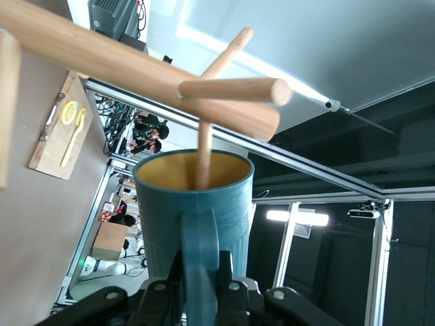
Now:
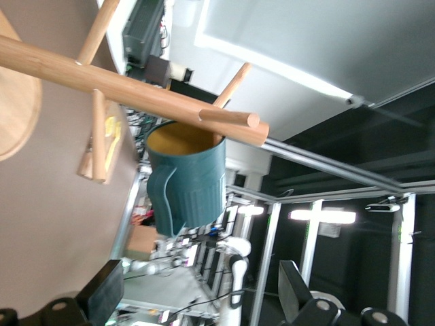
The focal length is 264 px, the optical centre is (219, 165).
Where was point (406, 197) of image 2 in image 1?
[387, 204]
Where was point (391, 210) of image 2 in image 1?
[373, 216]
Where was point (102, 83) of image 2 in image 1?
[14, 20]
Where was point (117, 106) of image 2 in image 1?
[83, 90]
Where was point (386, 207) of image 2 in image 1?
[369, 213]
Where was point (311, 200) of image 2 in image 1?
[288, 202]
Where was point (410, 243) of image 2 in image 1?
[388, 250]
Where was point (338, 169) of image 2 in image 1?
[319, 171]
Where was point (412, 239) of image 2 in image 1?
[390, 246]
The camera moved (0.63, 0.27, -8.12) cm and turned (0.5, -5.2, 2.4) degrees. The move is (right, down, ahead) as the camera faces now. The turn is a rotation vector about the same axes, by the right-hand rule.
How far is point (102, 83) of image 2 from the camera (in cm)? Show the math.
Match in image 1: (14, 20)
Lens distortion: small
With the camera's turn undone = (14, 20) rotated by (-0.5, 5.2, -2.4) degrees = (45, 40)
Disparity in x = 45 - 102 = -57 px
Pixels from centre = 45 - 219 = -174 px
Depth = (focal length * move right - pixels from centre * move ahead) / disparity = (264 * 0.63 - (-174) * (-8.12)) / (-57) = (166.32 - 1412.88) / (-57) = -1246.56 / (-57) = 21.9 cm
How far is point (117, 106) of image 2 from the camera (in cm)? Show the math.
Match in image 1: (83, 90)
Lens distortion: small
With the camera's turn undone = (83, 90) rotated by (-0.5, 5.2, -2.4) degrees = (110, 101)
Disparity in x = 110 - 117 = -7 px, too small to triangulate
Depth by eye ~ 81.1 cm
